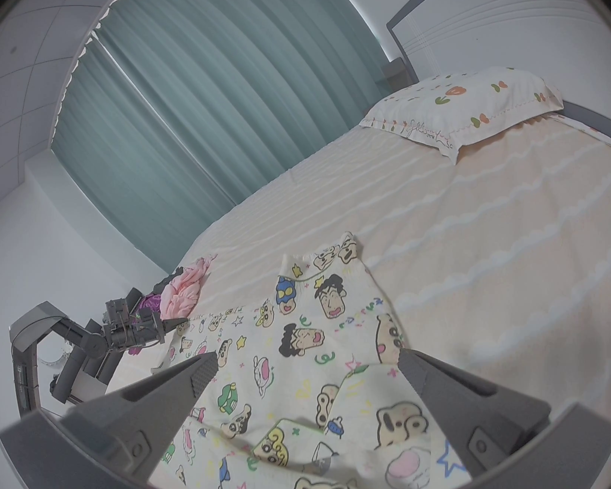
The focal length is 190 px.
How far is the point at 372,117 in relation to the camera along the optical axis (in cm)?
74.3

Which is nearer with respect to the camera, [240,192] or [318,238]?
[318,238]

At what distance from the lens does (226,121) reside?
4.221 feet

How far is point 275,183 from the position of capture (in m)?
1.124

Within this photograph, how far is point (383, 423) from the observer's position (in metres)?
0.098

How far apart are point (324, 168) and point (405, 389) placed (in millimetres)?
728

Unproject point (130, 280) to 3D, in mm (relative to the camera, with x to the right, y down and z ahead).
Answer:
(-2212, 413, 1888)

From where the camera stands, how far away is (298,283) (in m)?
0.299

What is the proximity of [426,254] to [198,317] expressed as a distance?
1.629 feet

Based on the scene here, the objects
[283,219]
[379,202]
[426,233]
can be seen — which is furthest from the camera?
[283,219]

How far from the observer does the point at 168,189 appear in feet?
5.241

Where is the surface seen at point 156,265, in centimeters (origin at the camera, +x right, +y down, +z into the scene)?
(-202.2, 25.2, 220.8)

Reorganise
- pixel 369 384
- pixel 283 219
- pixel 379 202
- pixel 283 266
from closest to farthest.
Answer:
pixel 369 384
pixel 283 266
pixel 379 202
pixel 283 219

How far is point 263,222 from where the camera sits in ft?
2.226

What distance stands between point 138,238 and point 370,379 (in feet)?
9.259

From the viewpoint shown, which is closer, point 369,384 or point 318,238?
point 369,384

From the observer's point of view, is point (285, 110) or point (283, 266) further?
point (285, 110)

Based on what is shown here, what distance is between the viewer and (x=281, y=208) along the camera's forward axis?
2.182ft

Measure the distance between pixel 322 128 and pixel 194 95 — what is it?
40.32 inches

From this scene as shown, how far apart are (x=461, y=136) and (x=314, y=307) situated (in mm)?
394

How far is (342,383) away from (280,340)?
112 millimetres

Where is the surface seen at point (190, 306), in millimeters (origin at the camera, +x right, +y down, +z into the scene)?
(-347, 183, 513)

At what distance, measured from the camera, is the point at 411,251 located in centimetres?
22.6
